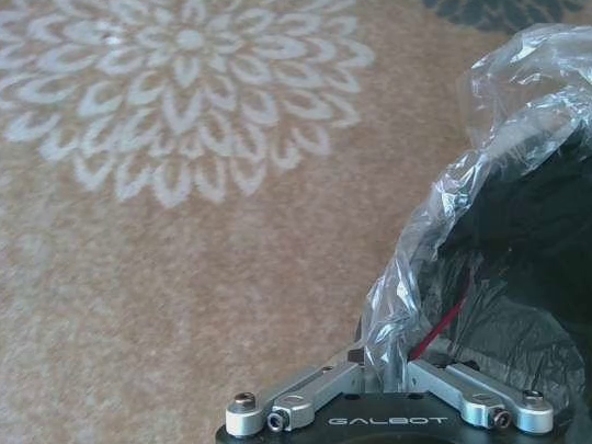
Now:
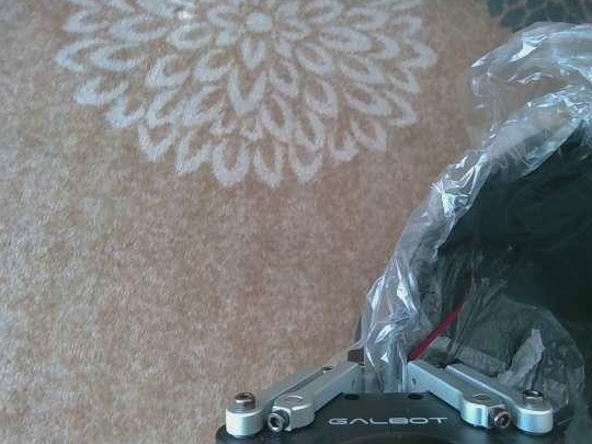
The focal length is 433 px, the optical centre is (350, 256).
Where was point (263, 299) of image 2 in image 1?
[217, 318]
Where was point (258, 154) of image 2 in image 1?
[199, 171]
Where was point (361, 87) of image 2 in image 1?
[299, 92]
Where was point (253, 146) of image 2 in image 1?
[194, 164]
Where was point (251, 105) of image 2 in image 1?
[189, 123]
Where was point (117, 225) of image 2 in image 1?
[60, 259]
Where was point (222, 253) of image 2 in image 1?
[170, 276]
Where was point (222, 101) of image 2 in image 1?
[158, 122]
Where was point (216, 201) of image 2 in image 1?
[160, 223]
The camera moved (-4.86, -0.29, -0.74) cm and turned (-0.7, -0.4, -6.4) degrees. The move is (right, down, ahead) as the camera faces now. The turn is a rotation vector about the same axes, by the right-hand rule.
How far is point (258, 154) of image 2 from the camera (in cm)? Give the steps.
In image 1: (199, 171)
Lens distortion: small
With the camera's turn undone = (199, 171) rotated by (0.7, 0.4, 6.4) degrees = (213, 150)
Parallax in x = 213 - 258 = -45 px
Pixels from centre = 213 - 350 = -137 px
Depth = (focal length × move right - pixels from centre × move ahead) / parallax = (433 × (-4.86) - (-137) × (-0.74)) / (-45) = (-2104.38 - 101.38) / (-45) = -2205.76 / (-45) = 49.0 cm
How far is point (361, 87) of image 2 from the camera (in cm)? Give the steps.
In image 1: (299, 92)
Lens distortion: small
With the camera's turn undone = (299, 92) rotated by (0.7, 0.4, 6.4) degrees = (321, 82)
Parallax in x = 321 - 361 = -40 px
Pixels from centre = 321 - 350 = -29 px
Depth = (focal length × move right - pixels from centre × move ahead) / parallax = (433 × (-4.86) - (-29) × (-0.74)) / (-40) = (-2104.38 - 21.46) / (-40) = -2125.84 / (-40) = 53.1 cm
